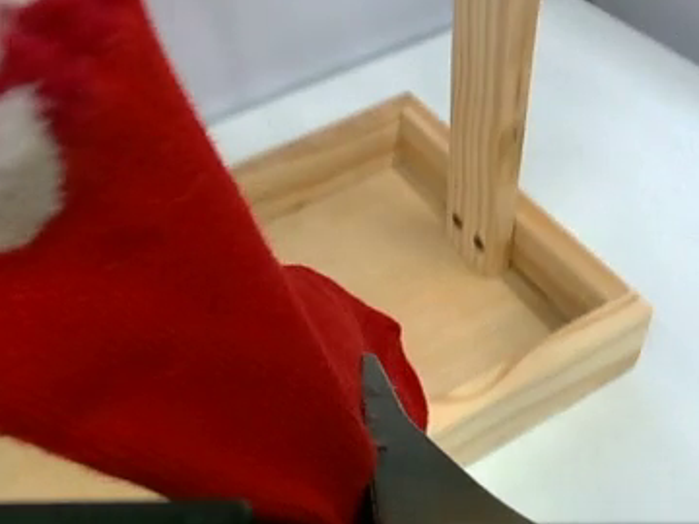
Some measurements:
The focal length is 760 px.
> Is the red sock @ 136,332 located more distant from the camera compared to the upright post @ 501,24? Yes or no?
No
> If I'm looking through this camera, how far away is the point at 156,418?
7.4 cm
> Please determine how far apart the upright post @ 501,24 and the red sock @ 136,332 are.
31.7 cm
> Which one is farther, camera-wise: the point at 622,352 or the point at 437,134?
The point at 437,134
